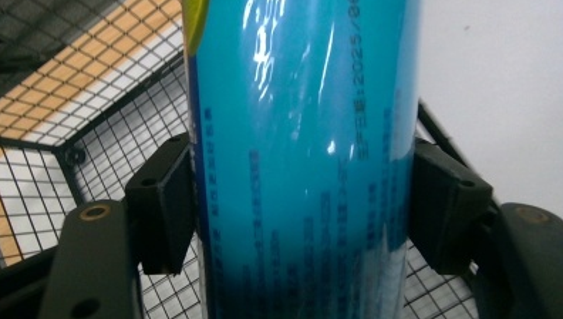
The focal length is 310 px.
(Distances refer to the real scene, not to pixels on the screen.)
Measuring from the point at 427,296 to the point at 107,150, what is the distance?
245 millimetres

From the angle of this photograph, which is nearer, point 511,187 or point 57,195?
point 511,187

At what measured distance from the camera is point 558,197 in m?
0.176

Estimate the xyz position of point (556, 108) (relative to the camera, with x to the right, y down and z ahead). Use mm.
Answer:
(158, -29, 180)

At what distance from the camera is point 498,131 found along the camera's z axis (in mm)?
184

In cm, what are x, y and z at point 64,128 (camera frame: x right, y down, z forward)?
(-17.1, -2.4, 23.8)

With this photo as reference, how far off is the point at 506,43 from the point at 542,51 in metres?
0.019

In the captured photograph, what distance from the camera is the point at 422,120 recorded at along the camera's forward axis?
0.192m

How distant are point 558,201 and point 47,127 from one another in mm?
348

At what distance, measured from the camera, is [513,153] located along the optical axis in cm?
18.2

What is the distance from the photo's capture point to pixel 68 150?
0.242 m

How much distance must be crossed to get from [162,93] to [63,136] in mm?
88

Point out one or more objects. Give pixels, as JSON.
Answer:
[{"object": "tube", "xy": [303, 161]}, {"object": "wire mesh", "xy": [36, 175]}]

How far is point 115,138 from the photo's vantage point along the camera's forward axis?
0.236 m

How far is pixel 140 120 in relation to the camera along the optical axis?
236mm

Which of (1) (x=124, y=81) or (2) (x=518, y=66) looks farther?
(1) (x=124, y=81)

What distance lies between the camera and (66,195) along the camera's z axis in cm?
23.5
